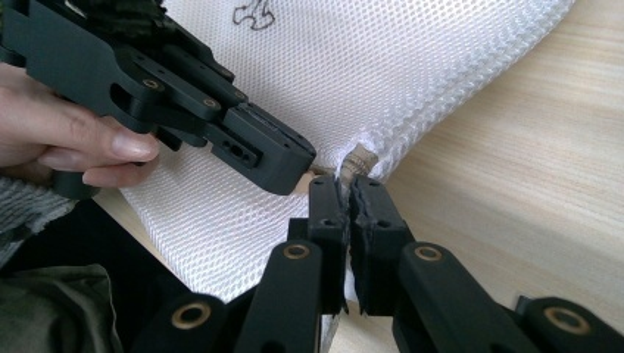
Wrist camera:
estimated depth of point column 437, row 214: 0.162 m.
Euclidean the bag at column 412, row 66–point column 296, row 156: 0.081 m.
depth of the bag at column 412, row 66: 0.167 m.
